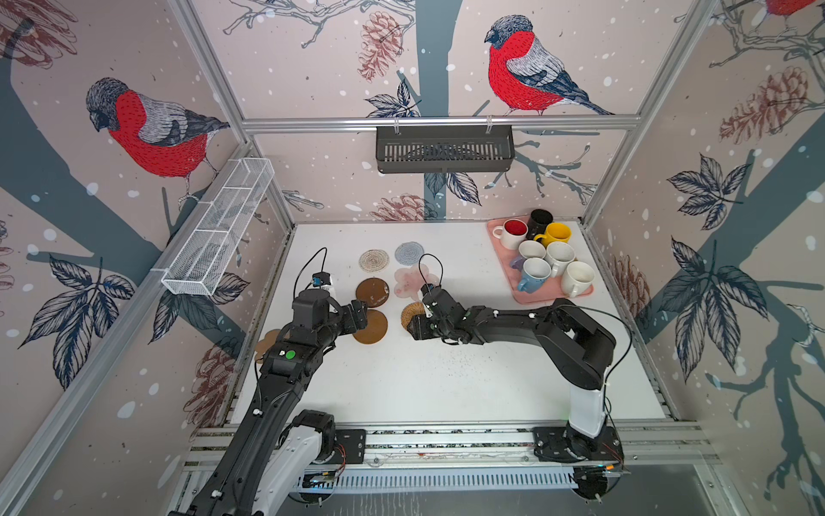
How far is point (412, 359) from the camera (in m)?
0.892
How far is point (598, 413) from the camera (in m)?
0.591
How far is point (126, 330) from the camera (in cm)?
55.6
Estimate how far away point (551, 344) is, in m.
0.494
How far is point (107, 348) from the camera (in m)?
0.531
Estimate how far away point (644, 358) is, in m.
0.937
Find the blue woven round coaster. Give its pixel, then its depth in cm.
(408, 253), 112.6 cm
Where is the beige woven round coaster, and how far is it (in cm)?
(373, 259), 111.0 cm
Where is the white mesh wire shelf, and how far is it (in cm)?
(195, 269), 70.7 cm
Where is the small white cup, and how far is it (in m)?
(529, 248), 1.047 m
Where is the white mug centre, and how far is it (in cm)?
(558, 253), 104.9 cm
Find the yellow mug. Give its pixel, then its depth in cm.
(556, 231), 108.9 cm
